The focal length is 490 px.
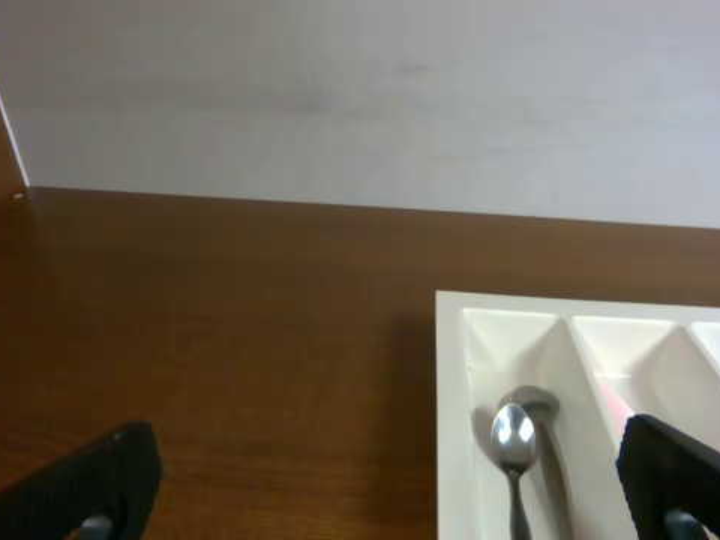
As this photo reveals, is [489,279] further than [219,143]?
No

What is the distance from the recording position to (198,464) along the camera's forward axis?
11.61 inches

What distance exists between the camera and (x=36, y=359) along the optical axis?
38.1 cm

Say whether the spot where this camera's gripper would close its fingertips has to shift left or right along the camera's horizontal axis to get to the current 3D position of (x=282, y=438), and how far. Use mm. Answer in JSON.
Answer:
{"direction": "left", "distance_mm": 54}

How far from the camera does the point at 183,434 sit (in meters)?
0.315

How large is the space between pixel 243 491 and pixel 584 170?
0.503 meters

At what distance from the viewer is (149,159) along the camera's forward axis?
643 mm

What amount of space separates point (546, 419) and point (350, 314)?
185 mm

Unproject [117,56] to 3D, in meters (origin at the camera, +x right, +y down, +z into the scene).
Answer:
(-0.283, -0.250, 0.588)

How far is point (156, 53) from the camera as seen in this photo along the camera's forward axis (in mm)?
578

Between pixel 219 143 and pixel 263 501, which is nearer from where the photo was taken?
pixel 263 501

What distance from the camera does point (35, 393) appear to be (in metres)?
0.350

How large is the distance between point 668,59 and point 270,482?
55.6 cm

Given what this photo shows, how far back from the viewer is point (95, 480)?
0.258 feet

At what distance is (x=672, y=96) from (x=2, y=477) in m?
0.668

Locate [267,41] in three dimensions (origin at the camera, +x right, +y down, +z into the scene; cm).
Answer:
(-10.3, -25.6, 55.2)

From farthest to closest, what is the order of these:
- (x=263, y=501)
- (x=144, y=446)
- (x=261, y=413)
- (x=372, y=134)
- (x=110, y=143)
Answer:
(x=110, y=143) → (x=372, y=134) → (x=261, y=413) → (x=263, y=501) → (x=144, y=446)

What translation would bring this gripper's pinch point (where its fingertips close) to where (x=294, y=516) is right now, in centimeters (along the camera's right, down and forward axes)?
(-4.1, 9.9, 16.8)

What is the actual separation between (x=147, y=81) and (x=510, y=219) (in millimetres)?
468

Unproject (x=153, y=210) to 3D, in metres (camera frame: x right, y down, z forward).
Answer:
(-0.255, -0.073, 0.622)

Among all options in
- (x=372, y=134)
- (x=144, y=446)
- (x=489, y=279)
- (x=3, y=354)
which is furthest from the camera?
(x=372, y=134)

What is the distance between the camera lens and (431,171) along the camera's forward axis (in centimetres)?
59.4

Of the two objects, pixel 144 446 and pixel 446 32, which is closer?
pixel 144 446

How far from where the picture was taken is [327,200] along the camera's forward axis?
0.633 m

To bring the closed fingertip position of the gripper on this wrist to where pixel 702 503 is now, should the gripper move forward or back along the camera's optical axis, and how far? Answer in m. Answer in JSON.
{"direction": "back", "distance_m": 0.027}

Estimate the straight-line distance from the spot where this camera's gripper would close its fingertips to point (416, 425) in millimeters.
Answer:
235

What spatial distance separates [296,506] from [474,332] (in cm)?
16.7
